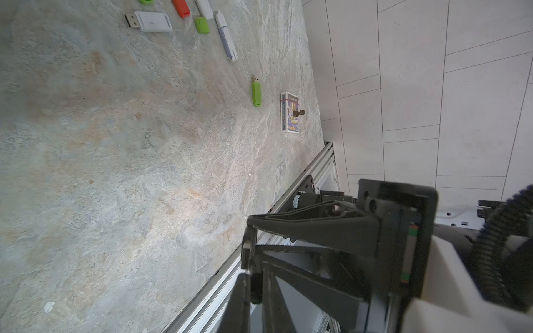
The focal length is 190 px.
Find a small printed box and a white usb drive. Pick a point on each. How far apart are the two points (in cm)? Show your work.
Small printed box: pixel (289, 100), depth: about 45.9 cm
White usb drive: pixel (148, 21), depth: about 22.7 cm
Difference across the image: about 21.0 cm
Depth difference = 45.9 - 22.7 = 23.2 cm
Straight-line distance = sqrt(difference across the image^2 + depth difference^2) = sqrt(21.0^2 + 23.2^2) = 31.3 cm
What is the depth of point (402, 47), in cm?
49.2
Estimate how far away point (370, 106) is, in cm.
59.3
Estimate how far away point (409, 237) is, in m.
0.100
